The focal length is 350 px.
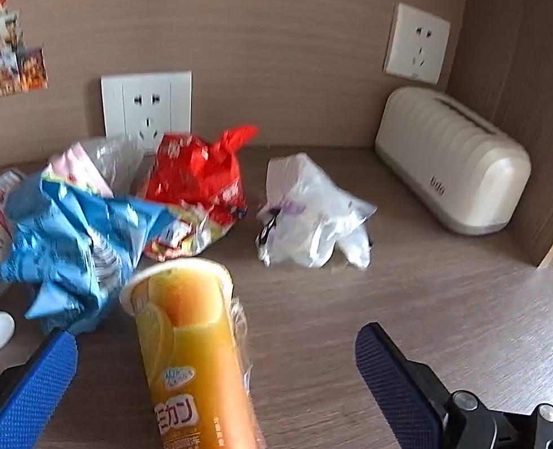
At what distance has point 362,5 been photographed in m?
0.300

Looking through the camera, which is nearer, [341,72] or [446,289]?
[446,289]

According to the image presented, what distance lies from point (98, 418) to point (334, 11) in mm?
379

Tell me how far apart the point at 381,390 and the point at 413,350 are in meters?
0.120

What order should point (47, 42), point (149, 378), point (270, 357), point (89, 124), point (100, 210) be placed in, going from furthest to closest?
point (89, 124) > point (47, 42) > point (270, 357) > point (100, 210) > point (149, 378)

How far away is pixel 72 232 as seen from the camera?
0.132m

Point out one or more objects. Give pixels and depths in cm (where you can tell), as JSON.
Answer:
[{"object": "blue bag", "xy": [82, 243], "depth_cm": 13.5}, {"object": "clear plastic wrapper", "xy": [313, 215]}, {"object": "orange paper cup", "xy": [194, 362], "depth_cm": 12.5}, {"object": "cream ribbed box", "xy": [450, 162], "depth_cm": 28.9}]

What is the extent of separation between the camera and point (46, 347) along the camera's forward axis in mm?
82

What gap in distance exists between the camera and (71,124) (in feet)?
0.940

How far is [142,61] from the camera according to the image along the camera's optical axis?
275 mm

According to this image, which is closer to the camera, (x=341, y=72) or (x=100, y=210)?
(x=100, y=210)

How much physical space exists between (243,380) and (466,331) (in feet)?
0.566

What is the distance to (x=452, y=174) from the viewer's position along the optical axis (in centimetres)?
28.8

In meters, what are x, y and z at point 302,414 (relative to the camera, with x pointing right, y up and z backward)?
(0.016, -0.095, -0.156)

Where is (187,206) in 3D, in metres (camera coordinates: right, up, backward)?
(-0.057, 0.012, -0.219)

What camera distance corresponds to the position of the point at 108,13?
0.236 m

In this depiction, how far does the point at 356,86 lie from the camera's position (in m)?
0.361

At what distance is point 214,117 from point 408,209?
213 millimetres
